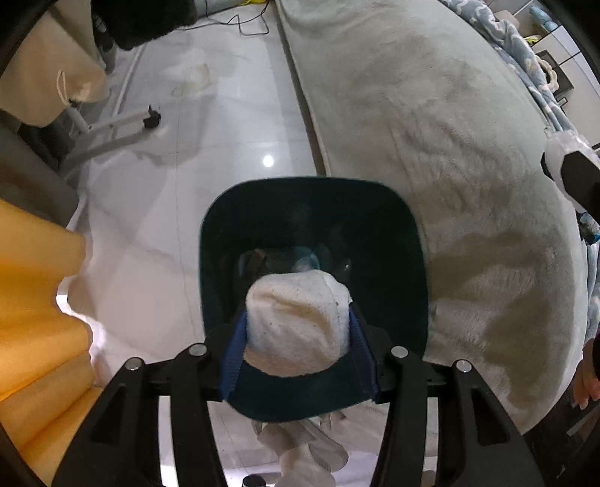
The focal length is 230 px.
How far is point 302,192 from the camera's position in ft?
0.75

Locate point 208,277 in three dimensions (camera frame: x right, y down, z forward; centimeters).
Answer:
(-7.4, 2.4, 17.9)

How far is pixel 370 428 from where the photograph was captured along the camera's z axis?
0.805ft

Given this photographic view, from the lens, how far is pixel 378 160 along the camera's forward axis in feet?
0.91

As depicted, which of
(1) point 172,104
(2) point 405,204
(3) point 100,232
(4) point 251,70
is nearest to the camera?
(2) point 405,204

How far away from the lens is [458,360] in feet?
0.21

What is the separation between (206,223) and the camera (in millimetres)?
176

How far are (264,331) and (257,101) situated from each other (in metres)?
0.62

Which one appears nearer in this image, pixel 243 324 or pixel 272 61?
pixel 243 324

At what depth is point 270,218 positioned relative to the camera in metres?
0.29

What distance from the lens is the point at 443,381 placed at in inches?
2.38

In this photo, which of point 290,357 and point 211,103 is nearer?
point 290,357

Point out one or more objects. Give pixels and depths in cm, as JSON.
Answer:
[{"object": "dark teal trash bin", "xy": [413, 232], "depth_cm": 23.2}, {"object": "white fuzzy wad", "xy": [296, 326], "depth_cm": 9.5}]

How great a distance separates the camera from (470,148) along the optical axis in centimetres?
15.8

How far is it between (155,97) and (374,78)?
58.4 cm

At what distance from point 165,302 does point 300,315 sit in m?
0.42

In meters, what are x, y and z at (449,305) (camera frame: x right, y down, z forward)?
(0.157, 0.060, 0.199)

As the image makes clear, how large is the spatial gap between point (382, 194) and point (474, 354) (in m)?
0.20
